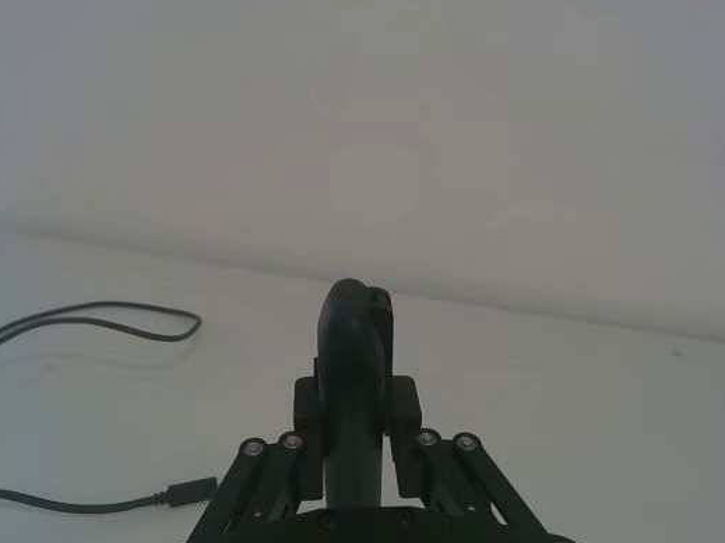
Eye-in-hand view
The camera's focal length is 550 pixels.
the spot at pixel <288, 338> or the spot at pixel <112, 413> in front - The spot at pixel <112, 413>.
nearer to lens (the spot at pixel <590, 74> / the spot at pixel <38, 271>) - The spot at pixel <590, 74>.
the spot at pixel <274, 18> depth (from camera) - 0.548 meters.
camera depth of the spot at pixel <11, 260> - 0.640 meters.
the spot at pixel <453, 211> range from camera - 0.601 meters.
